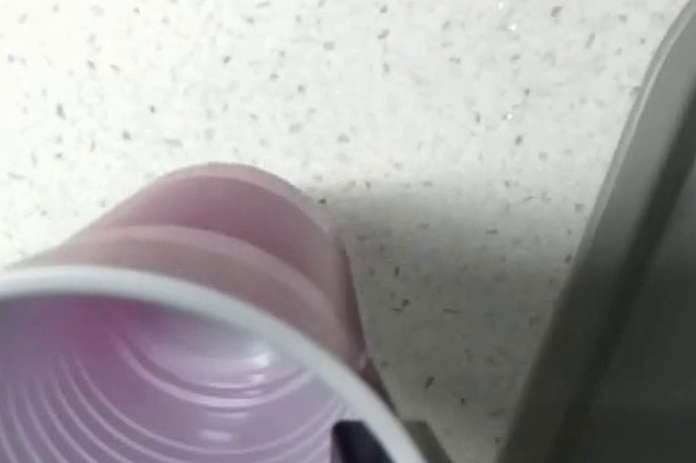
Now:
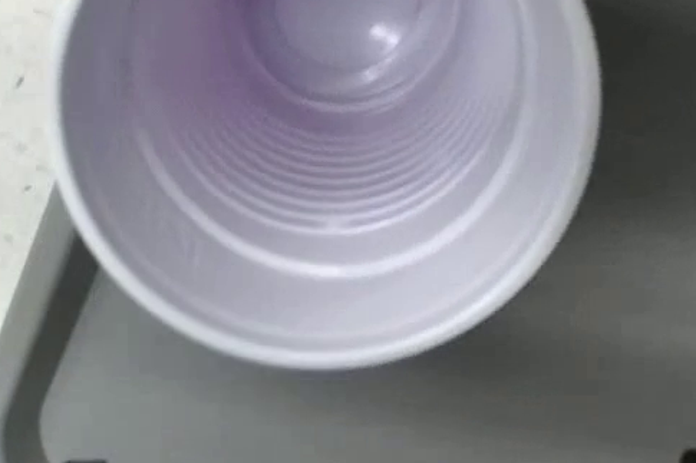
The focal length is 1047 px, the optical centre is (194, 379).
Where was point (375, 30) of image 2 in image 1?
moved
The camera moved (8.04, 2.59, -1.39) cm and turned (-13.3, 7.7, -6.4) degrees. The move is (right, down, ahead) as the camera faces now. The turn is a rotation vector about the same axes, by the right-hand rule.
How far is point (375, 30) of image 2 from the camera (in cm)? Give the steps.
Match in image 1: it moved, so can't triangulate
Depth by eye ~ 27.3 cm
